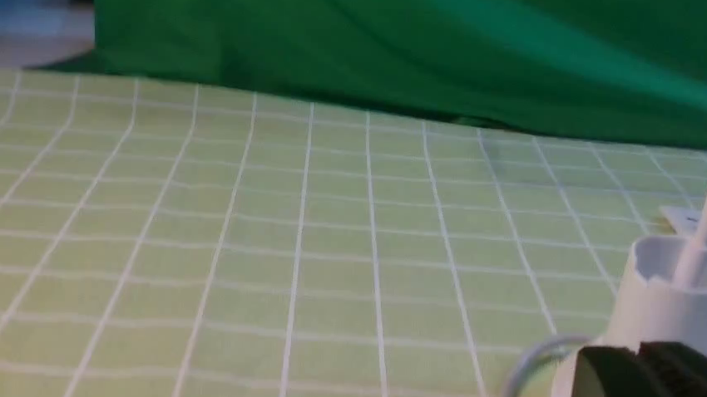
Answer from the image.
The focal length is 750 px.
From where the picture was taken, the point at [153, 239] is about 45.9 centimetres away.
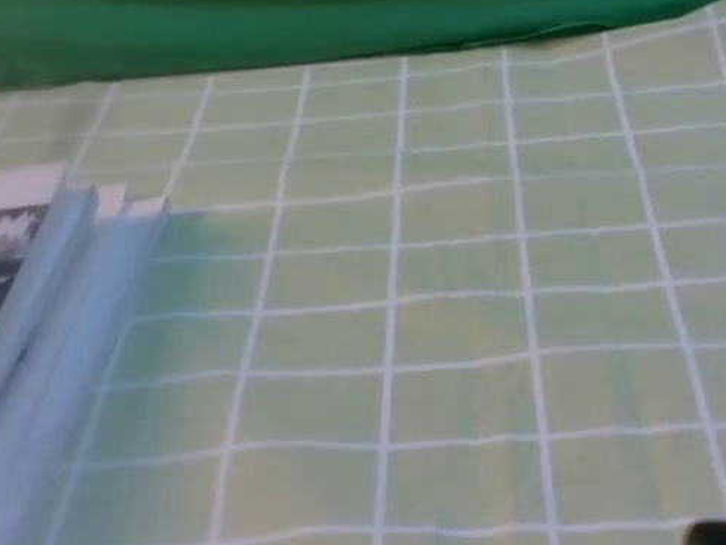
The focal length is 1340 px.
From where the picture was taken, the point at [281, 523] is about 36.4 centimetres away.
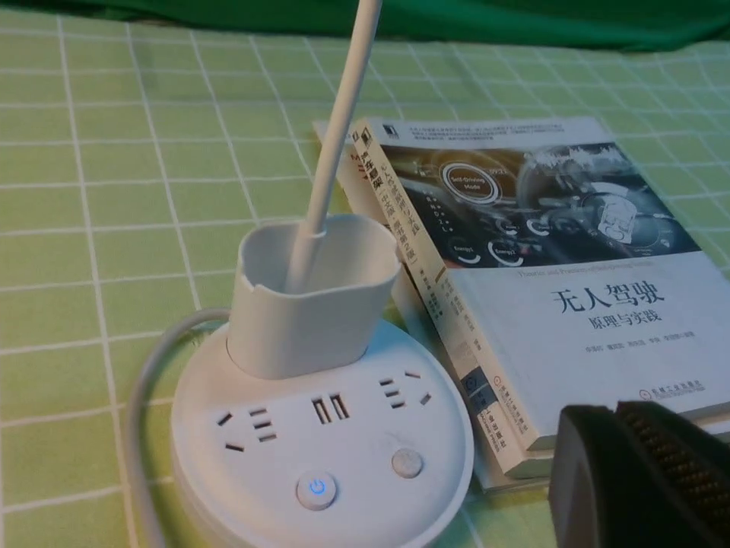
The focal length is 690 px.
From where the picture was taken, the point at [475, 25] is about 62.0 centimetres away.
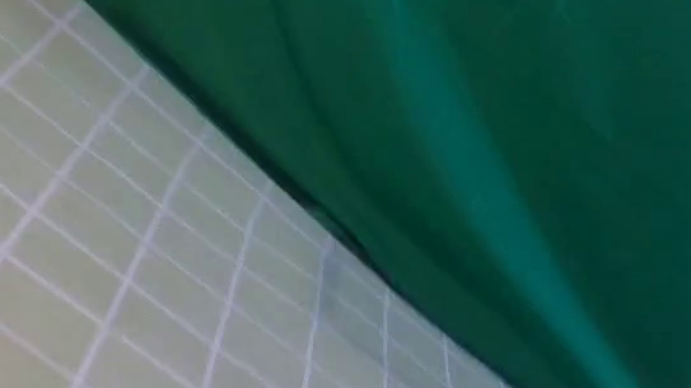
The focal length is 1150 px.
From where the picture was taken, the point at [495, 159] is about 64.8 centimetres away.
